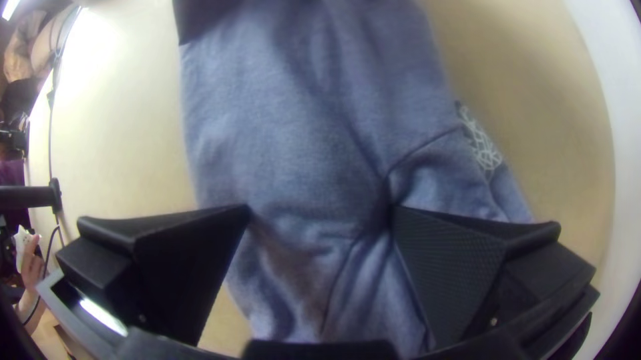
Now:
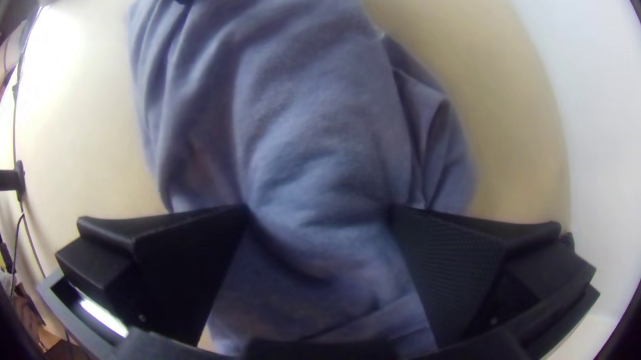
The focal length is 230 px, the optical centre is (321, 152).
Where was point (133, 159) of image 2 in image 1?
hidden
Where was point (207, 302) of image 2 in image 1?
on the gripper
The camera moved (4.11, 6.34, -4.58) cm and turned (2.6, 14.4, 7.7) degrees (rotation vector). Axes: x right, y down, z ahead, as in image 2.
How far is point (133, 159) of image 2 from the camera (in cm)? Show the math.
Match in image 1: hidden, so can't triangulate
Depth ≈ 12.0 cm
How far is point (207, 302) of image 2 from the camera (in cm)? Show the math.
Match in image 1: it moves with the camera, so can't triangulate
Depth ≈ 6.5 cm
